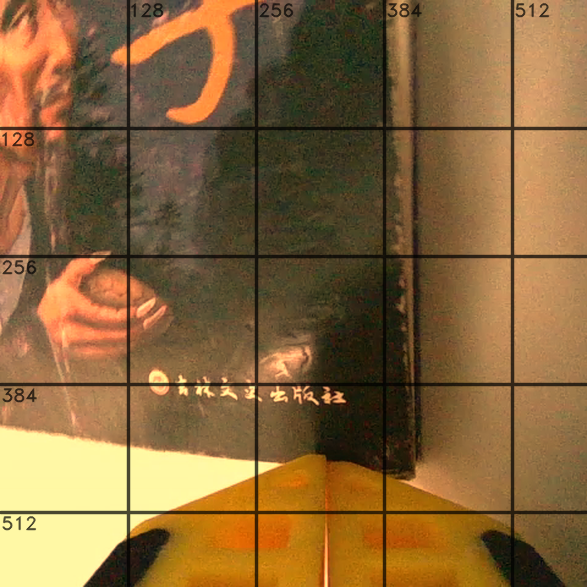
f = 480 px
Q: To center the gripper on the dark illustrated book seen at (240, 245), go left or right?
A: Left
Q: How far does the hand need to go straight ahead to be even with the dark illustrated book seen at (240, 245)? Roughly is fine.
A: 16 millimeters
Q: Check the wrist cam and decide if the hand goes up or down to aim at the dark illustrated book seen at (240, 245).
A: Up
